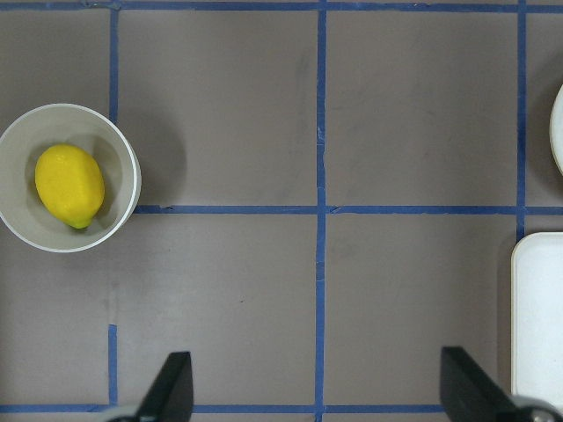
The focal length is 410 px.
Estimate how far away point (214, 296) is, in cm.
48.3
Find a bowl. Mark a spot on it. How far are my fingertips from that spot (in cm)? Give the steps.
Where the fingertips would meet: at (313, 359), depth ≈ 16.0 cm
Bowl: at (49, 125), depth ≈ 43.3 cm
Ahead = object depth − fingertip depth = 43.3 − 16.0 = 27.3 cm
Right of the fingertips ≈ -26.0 cm
Down from the fingertips ≈ -15.0 cm
Distance = √(ahead² + right² + down²) = √(27.3² + (-26.0)² + (-15.0)²) = 40.6 cm
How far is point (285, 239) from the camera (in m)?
0.482
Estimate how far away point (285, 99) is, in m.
0.477
